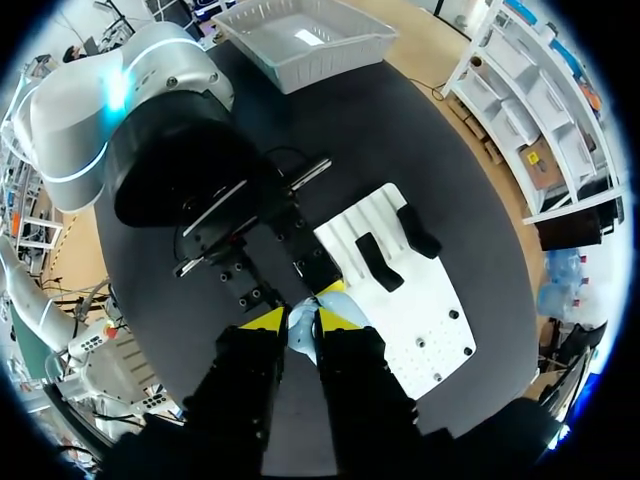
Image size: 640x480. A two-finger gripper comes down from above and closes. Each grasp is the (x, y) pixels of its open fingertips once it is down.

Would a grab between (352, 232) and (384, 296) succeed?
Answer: Yes

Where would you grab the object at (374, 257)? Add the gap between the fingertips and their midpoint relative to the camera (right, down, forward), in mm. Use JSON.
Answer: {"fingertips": [[359, 227], [390, 293]], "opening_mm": 86, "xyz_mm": [77, 31, 229]}

